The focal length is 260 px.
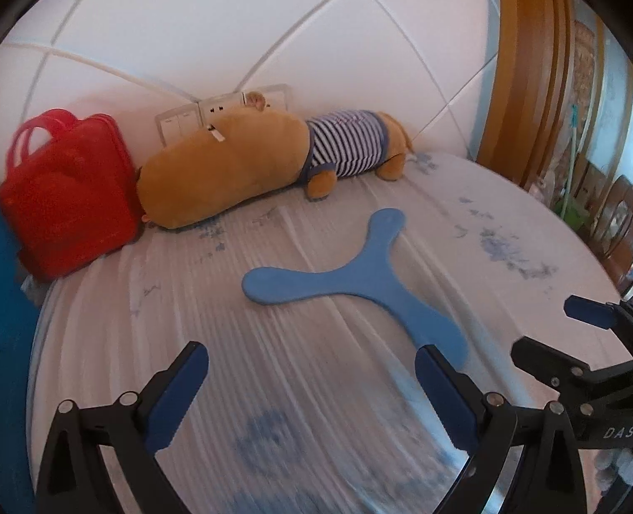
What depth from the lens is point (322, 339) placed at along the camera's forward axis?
0.821ft

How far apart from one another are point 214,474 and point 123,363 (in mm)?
168

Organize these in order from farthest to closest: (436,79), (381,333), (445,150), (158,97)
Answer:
(445,150), (436,79), (158,97), (381,333)

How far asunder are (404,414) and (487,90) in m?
0.89

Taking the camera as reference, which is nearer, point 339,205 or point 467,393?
point 467,393

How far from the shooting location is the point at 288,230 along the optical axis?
1.191 ft

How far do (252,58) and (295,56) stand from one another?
0.262 feet

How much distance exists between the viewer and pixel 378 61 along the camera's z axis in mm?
416

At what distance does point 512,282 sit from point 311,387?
31.4 cm

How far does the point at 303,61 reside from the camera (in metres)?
0.38

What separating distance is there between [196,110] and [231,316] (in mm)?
361

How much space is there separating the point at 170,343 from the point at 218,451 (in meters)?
0.13

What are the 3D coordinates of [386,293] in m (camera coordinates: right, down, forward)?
(0.080, 0.041, 0.284)

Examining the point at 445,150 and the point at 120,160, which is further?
the point at 445,150

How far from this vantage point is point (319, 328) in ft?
0.85

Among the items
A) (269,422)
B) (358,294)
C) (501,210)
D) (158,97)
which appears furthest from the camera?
(501,210)

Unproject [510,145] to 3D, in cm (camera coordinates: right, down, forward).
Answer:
(59.8, -35.3, 56.4)

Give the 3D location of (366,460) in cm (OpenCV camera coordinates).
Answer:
(4.5, 17.4, 16.6)

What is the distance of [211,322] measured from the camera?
0.26m

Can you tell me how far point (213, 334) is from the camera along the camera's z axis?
0.25 meters

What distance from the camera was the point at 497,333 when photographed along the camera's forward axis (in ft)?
0.79

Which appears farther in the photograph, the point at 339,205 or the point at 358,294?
the point at 339,205

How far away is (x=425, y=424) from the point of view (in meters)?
0.18
